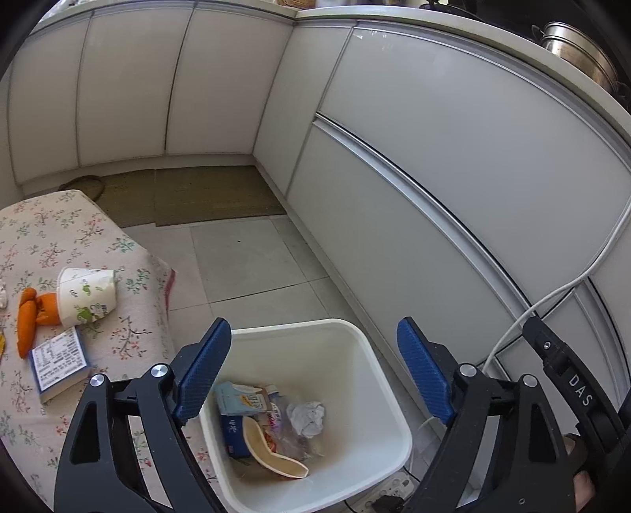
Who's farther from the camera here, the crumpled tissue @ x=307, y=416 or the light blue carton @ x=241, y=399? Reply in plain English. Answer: For the crumpled tissue @ x=307, y=416 versus the light blue carton @ x=241, y=399, the deeper object is the crumpled tissue.
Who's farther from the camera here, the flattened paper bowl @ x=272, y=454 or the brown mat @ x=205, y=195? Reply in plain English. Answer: For the flattened paper bowl @ x=272, y=454 versus the brown mat @ x=205, y=195, the deeper object is the brown mat.
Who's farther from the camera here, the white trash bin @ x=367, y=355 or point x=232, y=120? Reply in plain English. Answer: For the white trash bin @ x=367, y=355 versus point x=232, y=120, the deeper object is point x=232, y=120.
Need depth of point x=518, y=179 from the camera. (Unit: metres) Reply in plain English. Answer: The distance between the lens and point x=518, y=179 is 0.261 m.
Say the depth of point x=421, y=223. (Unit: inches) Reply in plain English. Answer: The distance from the camera to point x=421, y=223 is 16.8 in.
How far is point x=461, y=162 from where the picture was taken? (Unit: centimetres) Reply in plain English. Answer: Relative to the camera, point x=461, y=162 sits at a depth of 33.7 cm.
